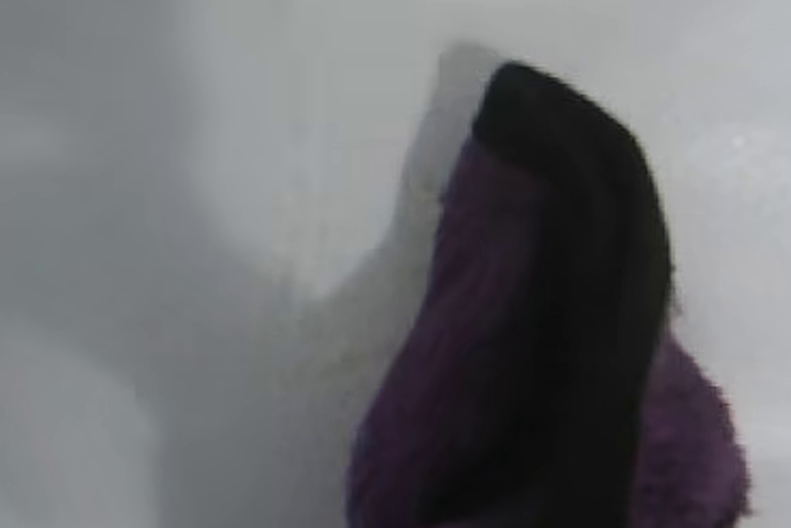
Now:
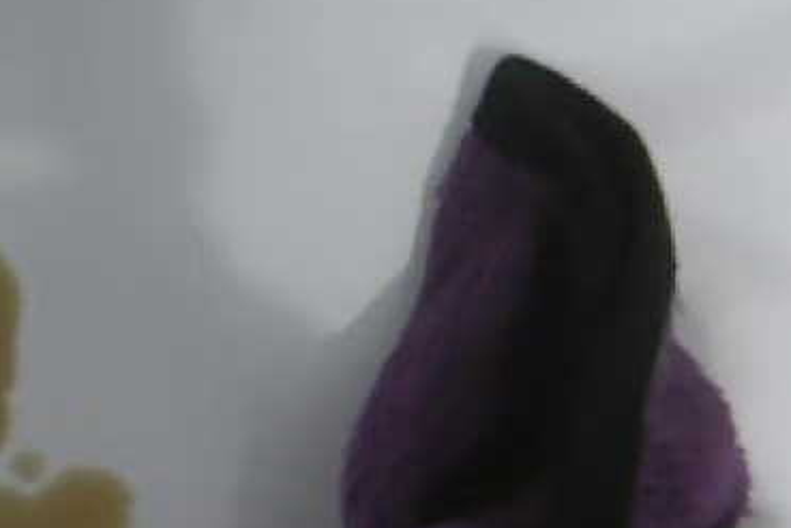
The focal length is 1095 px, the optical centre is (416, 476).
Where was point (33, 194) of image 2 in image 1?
out of view
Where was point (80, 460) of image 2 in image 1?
out of view
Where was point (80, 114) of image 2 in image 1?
out of view
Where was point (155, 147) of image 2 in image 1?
out of view
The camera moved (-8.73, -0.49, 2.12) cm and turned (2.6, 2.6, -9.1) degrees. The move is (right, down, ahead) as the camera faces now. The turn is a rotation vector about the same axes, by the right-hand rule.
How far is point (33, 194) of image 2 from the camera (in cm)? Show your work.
In image 1: out of view, so can't triangulate
Depth: about 13.7 cm
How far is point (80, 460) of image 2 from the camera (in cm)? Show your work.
In image 1: out of view, so can't triangulate
Depth: about 14.1 cm
